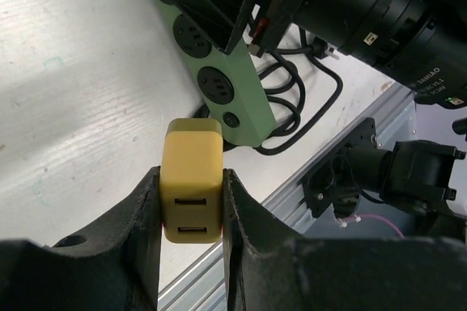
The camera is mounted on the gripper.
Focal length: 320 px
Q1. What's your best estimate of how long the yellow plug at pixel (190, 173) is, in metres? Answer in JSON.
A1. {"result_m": 0.053}

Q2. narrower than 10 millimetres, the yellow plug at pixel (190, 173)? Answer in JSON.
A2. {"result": false}

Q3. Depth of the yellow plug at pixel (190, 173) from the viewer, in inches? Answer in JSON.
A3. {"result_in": 4.9}

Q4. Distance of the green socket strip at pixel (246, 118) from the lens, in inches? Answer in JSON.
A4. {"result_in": 10.4}

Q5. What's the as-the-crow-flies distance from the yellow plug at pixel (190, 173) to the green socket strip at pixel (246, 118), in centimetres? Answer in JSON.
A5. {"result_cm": 14.8}

